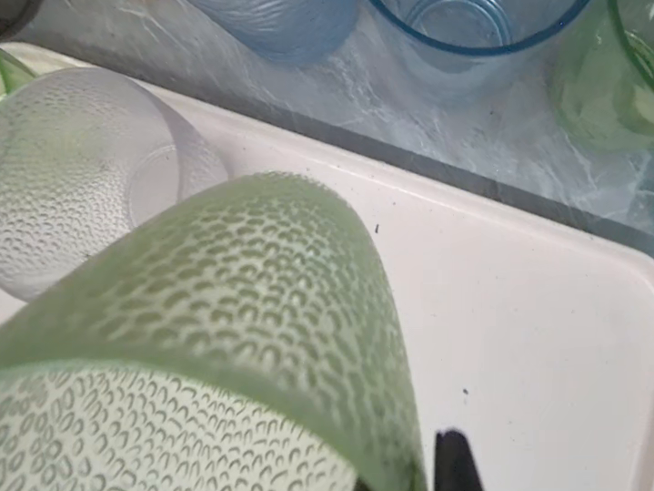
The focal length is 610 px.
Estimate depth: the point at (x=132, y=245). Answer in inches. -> 3.9 inches.
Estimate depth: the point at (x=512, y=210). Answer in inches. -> 11.5 inches.
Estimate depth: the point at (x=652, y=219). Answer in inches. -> 11.6 inches.
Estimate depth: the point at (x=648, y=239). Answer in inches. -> 11.6 inches.
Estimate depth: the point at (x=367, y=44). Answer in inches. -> 12.3 inches.
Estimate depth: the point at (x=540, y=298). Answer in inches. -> 11.8 inches.
